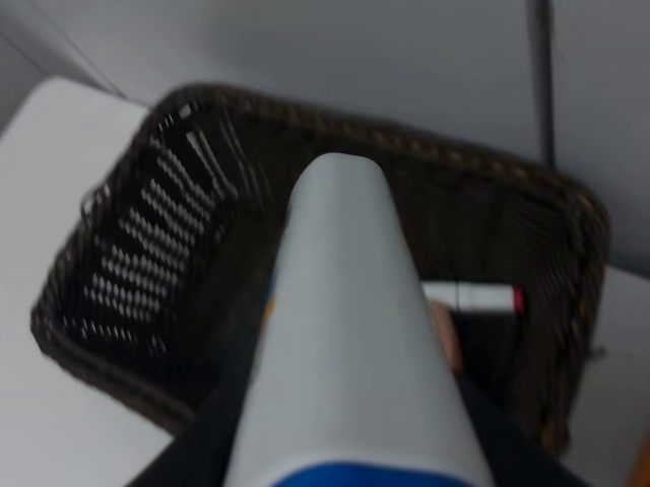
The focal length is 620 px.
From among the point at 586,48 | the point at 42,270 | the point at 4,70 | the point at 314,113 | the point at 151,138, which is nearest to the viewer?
the point at 586,48

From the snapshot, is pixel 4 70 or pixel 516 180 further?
pixel 4 70

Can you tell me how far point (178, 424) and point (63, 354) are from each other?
12.4 centimetres

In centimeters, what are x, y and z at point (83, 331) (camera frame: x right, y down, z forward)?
(-20.2, 7.2, 51.8)

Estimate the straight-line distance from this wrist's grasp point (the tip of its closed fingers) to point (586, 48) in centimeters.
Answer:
24.8

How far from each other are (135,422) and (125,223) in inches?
7.03

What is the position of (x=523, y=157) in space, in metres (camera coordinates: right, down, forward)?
(0.128, -0.057, 0.407)

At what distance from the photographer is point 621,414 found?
0.40 metres

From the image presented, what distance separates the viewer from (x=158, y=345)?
1.912 ft

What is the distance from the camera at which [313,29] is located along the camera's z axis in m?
0.39

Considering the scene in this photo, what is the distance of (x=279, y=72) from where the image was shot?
469 millimetres

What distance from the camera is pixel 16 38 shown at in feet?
2.35

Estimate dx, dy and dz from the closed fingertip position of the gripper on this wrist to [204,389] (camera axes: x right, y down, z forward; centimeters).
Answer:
(-11.1, 9.9, 43.1)

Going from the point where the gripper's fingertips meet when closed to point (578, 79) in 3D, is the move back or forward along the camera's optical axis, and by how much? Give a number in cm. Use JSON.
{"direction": "forward", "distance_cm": 19.9}

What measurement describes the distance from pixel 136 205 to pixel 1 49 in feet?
1.18

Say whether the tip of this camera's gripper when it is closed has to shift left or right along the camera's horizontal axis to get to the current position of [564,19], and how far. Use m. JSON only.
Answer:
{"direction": "right", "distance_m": 0.107}

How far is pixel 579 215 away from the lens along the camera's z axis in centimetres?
36.7

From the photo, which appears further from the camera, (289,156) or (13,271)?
(13,271)

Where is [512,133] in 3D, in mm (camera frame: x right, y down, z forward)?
(115, -69, 386)

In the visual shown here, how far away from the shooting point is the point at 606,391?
40.4 cm

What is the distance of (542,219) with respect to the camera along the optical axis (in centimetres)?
39.6

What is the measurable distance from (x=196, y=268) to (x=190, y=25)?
0.23 meters

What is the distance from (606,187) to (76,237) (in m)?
0.40

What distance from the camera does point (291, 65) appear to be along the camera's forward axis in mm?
450

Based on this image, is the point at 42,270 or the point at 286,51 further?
the point at 42,270

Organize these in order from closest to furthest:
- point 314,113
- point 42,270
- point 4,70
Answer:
point 314,113
point 42,270
point 4,70
